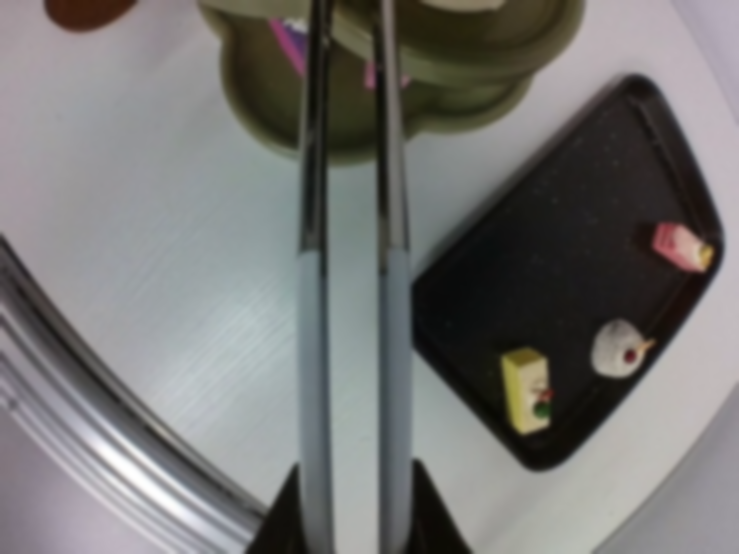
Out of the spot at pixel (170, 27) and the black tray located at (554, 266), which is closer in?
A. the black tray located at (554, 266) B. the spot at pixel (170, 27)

B

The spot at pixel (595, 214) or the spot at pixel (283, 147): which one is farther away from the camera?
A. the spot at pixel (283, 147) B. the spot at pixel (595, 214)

B

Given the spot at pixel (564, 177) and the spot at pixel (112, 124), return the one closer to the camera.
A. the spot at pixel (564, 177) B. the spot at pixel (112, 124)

B

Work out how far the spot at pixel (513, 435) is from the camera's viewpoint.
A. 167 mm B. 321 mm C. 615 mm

B

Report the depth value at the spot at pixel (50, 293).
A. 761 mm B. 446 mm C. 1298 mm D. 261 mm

D

